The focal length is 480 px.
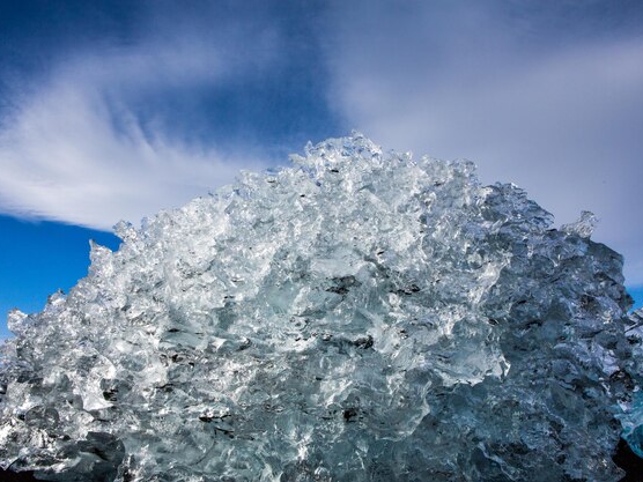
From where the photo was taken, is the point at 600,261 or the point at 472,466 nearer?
the point at 472,466

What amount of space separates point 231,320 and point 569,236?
3.10m

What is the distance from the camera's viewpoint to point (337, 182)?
4.39 metres

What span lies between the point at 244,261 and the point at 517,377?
238 centimetres

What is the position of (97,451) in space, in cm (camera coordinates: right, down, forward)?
(-185, 174, 396)

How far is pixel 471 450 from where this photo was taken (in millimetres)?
3711

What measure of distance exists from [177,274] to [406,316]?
1.89 metres

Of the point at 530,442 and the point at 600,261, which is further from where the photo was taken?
the point at 600,261

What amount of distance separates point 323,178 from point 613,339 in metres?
2.93

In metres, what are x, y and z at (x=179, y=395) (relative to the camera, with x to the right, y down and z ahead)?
(-1.06, 1.15, 3.58)

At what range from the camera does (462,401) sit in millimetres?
3696

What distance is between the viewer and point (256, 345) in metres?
3.68

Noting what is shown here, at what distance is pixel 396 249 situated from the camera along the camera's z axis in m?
3.97

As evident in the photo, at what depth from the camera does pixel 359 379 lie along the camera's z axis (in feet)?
11.6

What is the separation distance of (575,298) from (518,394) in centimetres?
103

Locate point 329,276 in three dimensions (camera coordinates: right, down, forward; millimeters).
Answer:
(60, 288, 3882)

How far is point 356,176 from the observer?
174 inches

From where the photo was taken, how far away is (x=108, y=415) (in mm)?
3771

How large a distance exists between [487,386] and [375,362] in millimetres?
916

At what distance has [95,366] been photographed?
382cm
